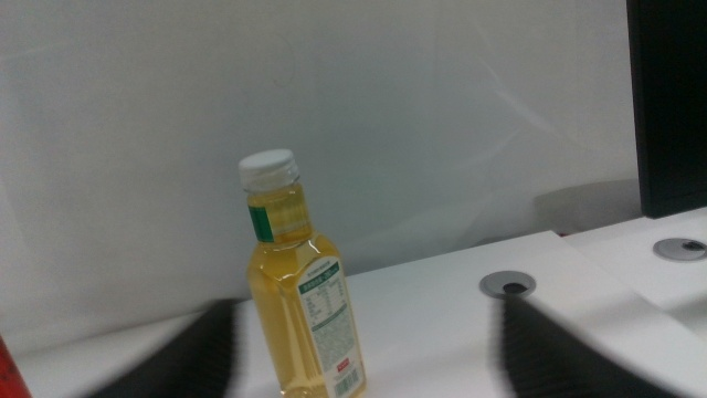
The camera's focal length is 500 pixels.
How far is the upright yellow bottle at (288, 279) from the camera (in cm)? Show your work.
Actual size ≈ 6.8 cm
Edge pixels: (251, 289), (342, 266)
Size in pixels = √((342 − 251)² + (289 − 266)²) = 94 px
Depth = focal length × actual size ÷ size in pixels = 500 × 6.8 ÷ 94 = 36.2 cm
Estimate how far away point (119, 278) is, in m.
0.568
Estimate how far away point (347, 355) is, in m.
0.380
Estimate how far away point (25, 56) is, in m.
0.483
